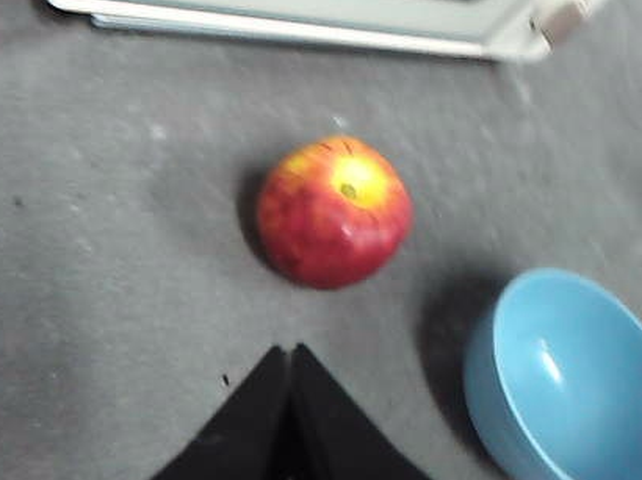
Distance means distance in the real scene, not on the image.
The estimated distance from pixel (608,349) to pixel (132,238) is 10.5in.
The estimated distance from pixel (368,13) to pixel (163,361) is 9.8in.
The estimated distance from pixel (349,316) to pixel (566,340) is 5.1in.
From where the picture was taken, pixel (349,316) is about 15.0in away.
Pixel (608,349) sits 16.1in from the camera.
